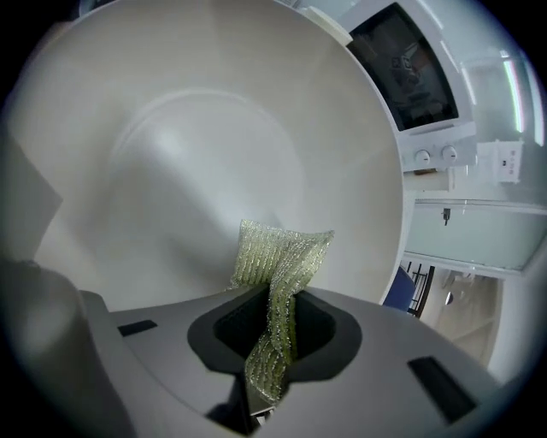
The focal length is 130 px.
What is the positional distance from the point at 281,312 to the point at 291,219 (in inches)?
3.32

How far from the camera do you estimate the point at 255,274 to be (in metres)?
0.107

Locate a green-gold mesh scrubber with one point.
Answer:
(278, 261)

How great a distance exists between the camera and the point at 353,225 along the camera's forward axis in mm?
113

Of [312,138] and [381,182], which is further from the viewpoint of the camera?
[312,138]

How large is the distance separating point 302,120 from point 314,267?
14.9cm

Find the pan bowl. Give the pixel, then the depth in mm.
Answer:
[197,155], 98 mm

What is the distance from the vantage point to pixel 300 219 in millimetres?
132

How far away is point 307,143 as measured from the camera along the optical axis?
0.130m

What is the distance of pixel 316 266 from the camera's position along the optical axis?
0.316 feet

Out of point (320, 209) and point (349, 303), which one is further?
point (320, 209)

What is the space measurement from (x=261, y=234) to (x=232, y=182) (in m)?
0.054

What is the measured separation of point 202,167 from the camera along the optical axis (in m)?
0.101

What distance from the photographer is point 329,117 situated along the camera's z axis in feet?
0.366

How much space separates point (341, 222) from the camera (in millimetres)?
120

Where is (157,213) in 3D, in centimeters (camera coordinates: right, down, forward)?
(-10.5, -0.4, 9.0)

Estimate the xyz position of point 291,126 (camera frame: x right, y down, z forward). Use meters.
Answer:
(0.017, -0.103, 0.126)

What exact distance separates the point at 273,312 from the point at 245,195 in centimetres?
10.1
